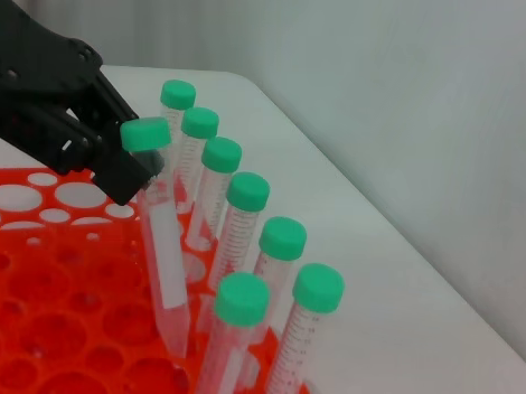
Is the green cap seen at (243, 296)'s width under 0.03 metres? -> Yes.
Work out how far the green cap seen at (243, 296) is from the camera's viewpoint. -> Around 0.25 metres.
